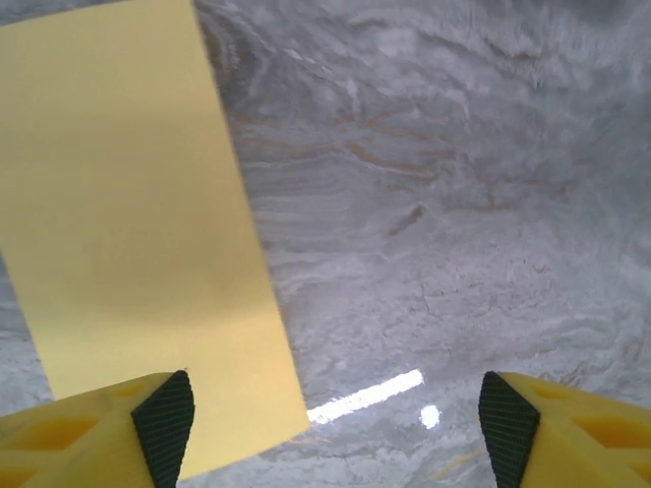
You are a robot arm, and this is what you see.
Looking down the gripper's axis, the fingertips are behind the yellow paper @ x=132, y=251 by 7.8 centimetres.
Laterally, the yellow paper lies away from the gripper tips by 8.5 centimetres left.
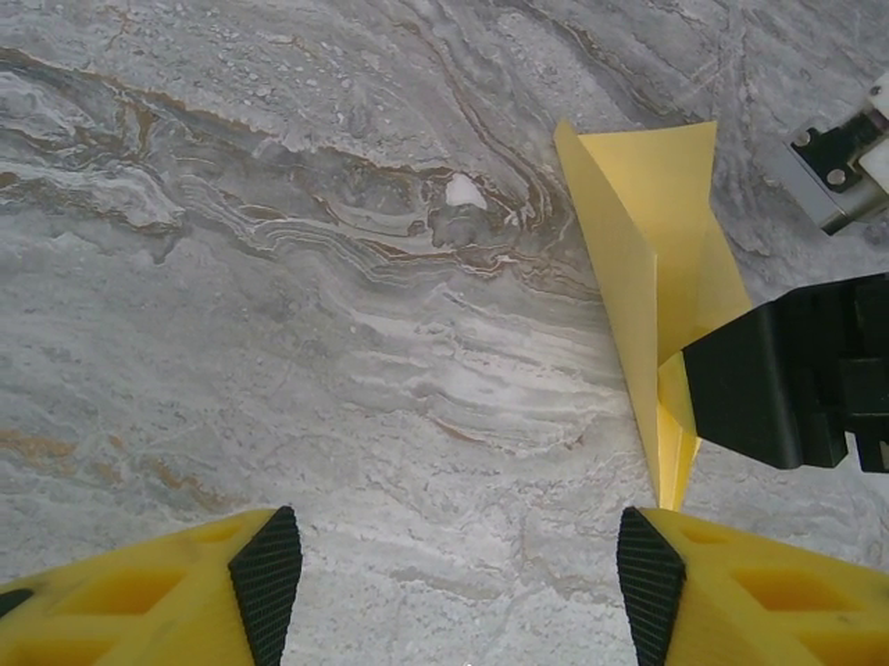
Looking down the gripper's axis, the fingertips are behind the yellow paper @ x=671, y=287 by 20.7 centimetres.
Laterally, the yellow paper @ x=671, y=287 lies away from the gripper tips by 11.5 centimetres right.
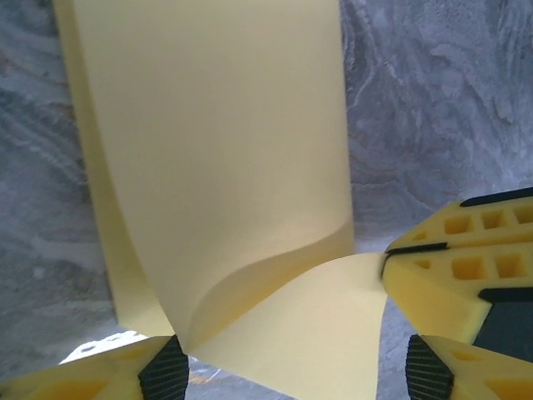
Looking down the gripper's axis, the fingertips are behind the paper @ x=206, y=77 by 4.8 centimetres.
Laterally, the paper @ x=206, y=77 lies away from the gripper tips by 2.7 centimetres left.
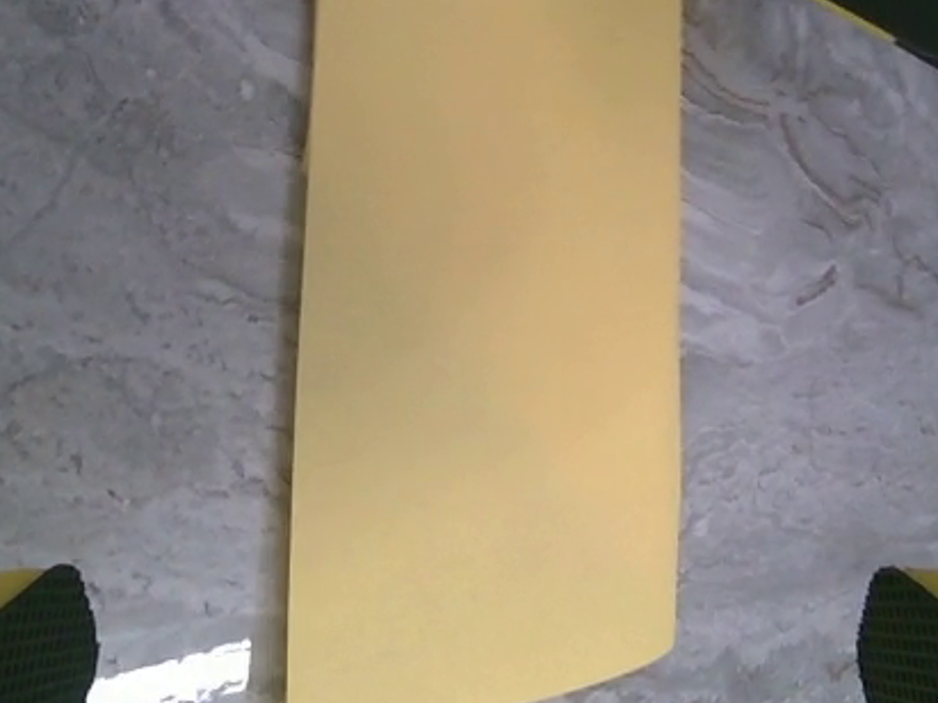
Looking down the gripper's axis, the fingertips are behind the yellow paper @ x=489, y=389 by 7.6 centimetres.
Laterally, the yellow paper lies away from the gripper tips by 0.3 centimetres right.
